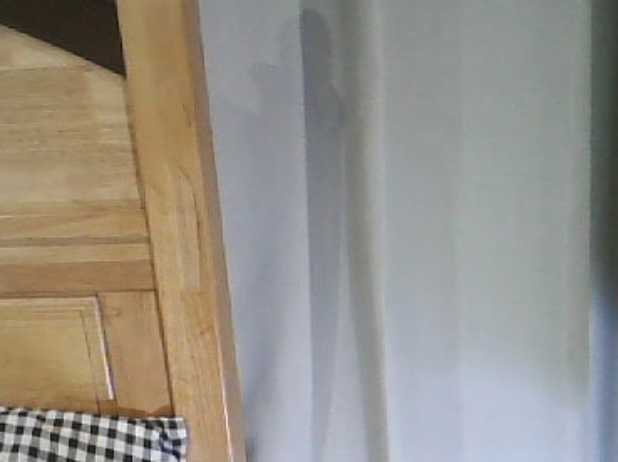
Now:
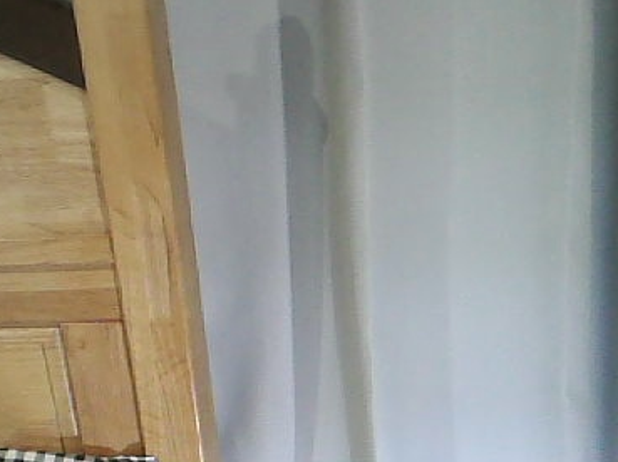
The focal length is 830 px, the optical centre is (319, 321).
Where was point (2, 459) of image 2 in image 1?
[43, 419]
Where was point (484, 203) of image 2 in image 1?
[491, 184]
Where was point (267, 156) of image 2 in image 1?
[288, 140]
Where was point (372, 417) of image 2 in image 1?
[385, 383]
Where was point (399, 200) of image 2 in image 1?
[411, 181]
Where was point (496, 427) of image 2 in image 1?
[501, 395]
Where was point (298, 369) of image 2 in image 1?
[316, 340]
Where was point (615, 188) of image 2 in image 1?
[614, 172]
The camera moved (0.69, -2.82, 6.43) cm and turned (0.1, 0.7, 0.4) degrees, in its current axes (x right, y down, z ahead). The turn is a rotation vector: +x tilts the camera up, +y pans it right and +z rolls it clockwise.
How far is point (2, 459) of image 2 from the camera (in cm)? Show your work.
Same point in image 1: (43, 419)
Lens distortion: small
With the camera's turn undone = (43, 419) rotated by (-0.1, -0.7, -0.4) degrees = (32, 423)
Disparity in y = 423 − 459 = -36 px
Pixels from centre = 423 − 321 = 102 px
Depth = (focal length × move down − pixels from centre × move ahead) / disparity = (830 × (-2.82) − 102 × 6.43) / (-36) = (-2340.6 − 655.86) / (-36) = -2996.46 / (-36) = 83.2 cm
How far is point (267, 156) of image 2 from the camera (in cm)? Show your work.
Same point in image 1: (288, 140)
Lens distortion: small
With the camera's turn undone = (288, 140) rotated by (-0.1, -0.7, -0.4) degrees = (277, 142)
Disparity in y = 142 − 156 = -14 px
Pixels from centre = 142 − 321 = -179 px
Depth = (focal length × move down − pixels from centre × move ahead) / disparity = (830 × (-2.82) − (-179) × 6.43) / (-14) = (-2340.6 − (-1150.97)) / (-14) = -1189.63 / (-14) = 85.0 cm
